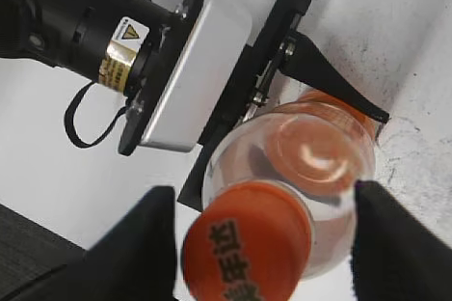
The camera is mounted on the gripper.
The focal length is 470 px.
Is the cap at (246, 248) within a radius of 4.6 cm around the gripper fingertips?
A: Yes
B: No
A: Yes
